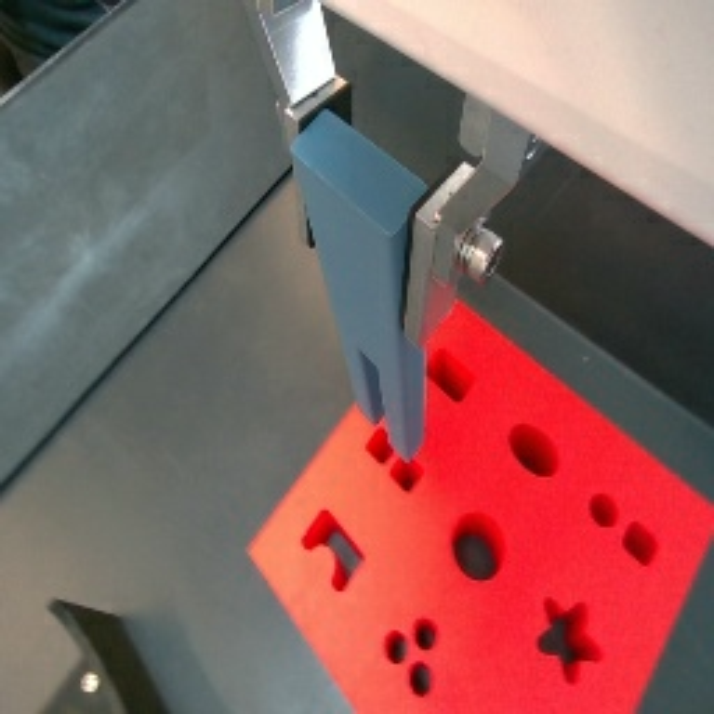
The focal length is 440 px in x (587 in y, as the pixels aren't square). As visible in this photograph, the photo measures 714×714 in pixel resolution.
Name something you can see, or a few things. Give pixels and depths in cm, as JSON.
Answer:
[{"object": "board", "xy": [556, 489], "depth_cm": 30.0}]

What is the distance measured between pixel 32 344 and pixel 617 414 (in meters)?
0.54

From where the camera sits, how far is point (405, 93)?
505 mm

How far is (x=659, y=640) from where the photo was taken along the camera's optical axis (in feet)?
0.85

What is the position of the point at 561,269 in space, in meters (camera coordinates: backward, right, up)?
(-0.399, 0.196, 0.061)

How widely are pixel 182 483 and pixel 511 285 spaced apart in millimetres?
342

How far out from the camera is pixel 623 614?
0.872 ft

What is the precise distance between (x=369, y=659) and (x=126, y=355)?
1.123 ft

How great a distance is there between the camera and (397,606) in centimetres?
28.6

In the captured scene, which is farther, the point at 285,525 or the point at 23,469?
the point at 23,469

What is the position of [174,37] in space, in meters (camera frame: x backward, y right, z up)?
(-0.478, -0.193, 0.265)

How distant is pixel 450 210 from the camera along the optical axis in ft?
0.33

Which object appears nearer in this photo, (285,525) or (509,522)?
(509,522)

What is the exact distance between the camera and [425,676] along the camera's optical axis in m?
0.28

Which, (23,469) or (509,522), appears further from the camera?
(23,469)

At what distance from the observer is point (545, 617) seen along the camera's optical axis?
0.27m

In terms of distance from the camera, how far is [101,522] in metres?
0.39

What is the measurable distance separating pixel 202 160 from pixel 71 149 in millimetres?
128
